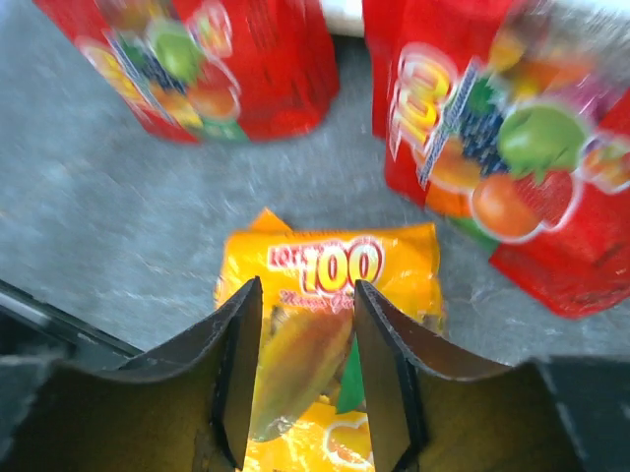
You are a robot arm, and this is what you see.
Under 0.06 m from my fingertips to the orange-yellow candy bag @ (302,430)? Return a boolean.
false
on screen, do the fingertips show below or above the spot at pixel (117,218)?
below
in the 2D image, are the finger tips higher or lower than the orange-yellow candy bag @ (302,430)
higher
